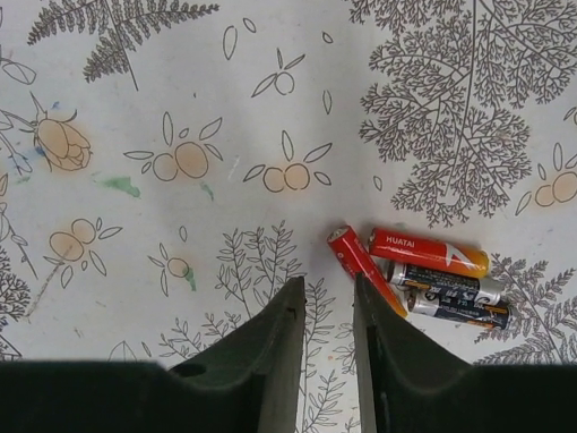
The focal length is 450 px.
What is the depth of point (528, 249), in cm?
16.7
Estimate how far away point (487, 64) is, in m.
0.142
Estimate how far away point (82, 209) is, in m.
0.160
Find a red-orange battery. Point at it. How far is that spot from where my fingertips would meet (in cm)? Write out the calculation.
Where the fingertips would meet: at (328, 285), depth ~ 14.9 cm
Red-orange battery: at (392, 245), depth ~ 15.6 cm
Forward = object depth - fingertip depth = 15.6 - 14.9 = 0.7 cm
Right of the fingertips ~ 2.2 cm
Down from the fingertips ~ -1.3 cm
Distance = sqrt(forward**2 + right**2 + down**2) = sqrt(0.7**2 + 2.2**2 + (-1.3)**2) = 2.6 cm
